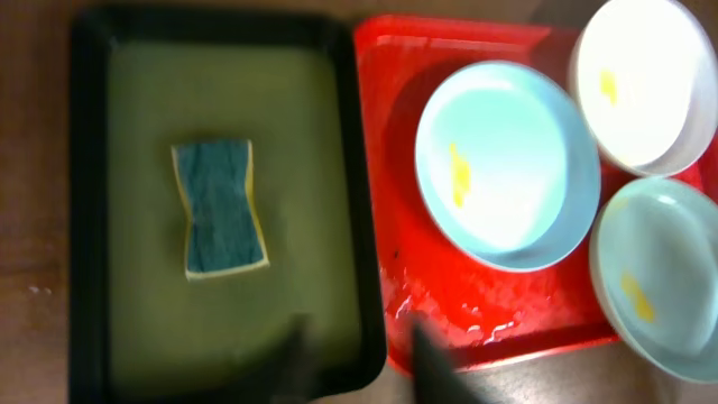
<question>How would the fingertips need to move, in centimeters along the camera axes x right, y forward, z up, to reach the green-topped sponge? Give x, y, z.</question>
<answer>(-9.9, 15.4, 6.0)</answer>
